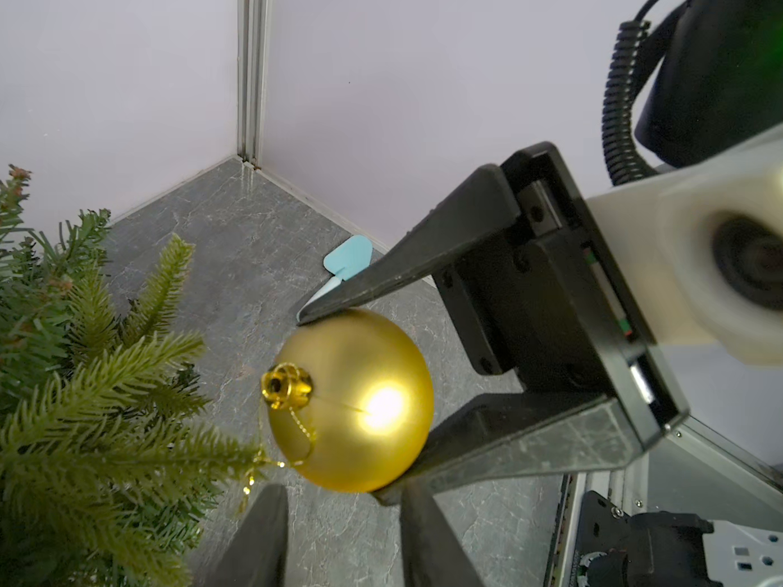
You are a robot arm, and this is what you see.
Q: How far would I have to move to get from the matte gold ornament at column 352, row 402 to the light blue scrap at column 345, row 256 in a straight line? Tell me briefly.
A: ~20.0 inches
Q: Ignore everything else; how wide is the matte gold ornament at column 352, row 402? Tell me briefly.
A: Somewhere near 2.0 inches.
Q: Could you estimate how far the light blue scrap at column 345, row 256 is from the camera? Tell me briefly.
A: Approximately 24.0 inches.
